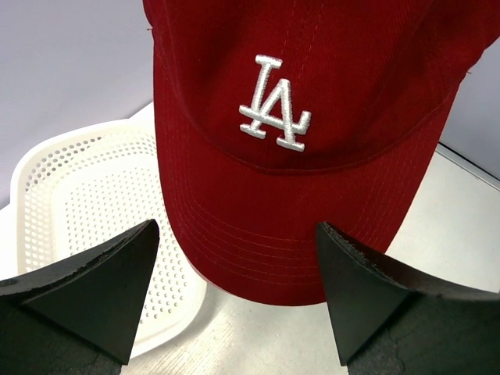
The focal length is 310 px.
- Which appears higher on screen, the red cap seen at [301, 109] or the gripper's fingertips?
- The red cap seen at [301, 109].
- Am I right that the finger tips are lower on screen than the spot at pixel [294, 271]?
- Nope.
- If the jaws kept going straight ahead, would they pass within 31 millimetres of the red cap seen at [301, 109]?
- Nope.
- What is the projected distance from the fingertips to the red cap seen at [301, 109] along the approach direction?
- About 0.022 metres.
